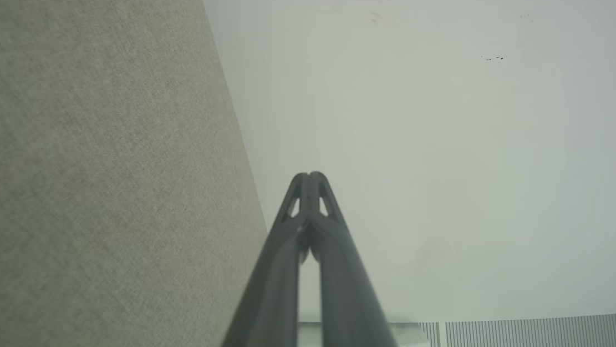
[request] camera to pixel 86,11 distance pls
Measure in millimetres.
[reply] I'd say 118 mm.
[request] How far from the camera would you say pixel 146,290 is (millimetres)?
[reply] Roughly 149 mm.
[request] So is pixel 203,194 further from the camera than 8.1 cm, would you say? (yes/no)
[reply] yes
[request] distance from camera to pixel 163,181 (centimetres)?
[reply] Its depth is about 16.0 cm.
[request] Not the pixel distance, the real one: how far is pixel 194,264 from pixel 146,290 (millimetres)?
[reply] My estimate is 37 mm.
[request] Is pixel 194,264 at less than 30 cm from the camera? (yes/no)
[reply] yes
